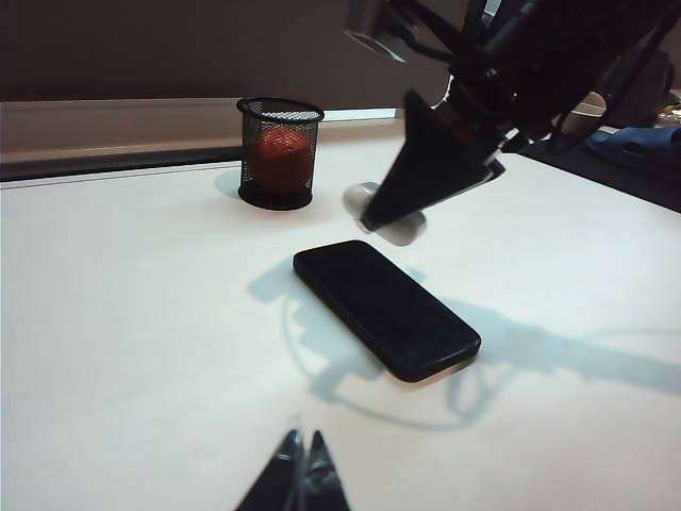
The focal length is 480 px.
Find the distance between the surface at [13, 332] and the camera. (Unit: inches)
12.3 in.
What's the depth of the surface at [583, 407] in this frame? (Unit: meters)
0.325 m.
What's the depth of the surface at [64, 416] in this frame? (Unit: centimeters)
26.4 cm.
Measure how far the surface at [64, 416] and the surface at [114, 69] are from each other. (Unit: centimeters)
49.0 cm.
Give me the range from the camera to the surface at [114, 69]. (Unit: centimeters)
60.8 cm.
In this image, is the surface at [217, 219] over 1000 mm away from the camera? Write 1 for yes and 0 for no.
0
